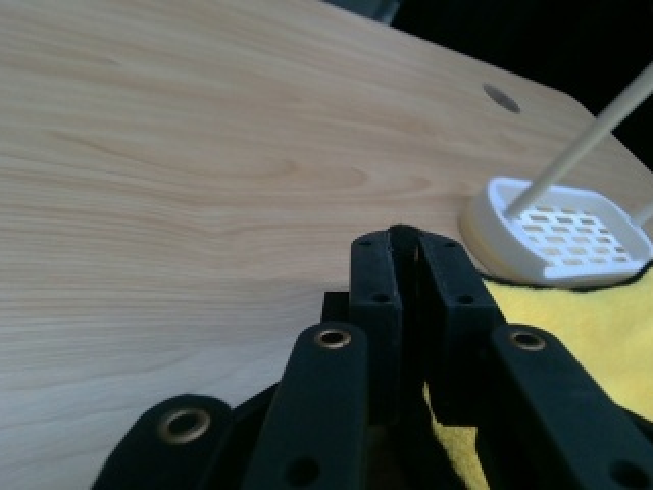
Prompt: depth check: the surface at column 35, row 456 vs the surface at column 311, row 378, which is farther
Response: The surface at column 35, row 456.

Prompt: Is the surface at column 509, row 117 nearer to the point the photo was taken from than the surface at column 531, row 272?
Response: No.

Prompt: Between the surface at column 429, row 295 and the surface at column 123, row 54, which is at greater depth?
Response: The surface at column 123, row 54.

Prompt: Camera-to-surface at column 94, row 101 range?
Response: ~19.4 centimeters.

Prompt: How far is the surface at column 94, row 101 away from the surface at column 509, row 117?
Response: ~37.2 centimeters.

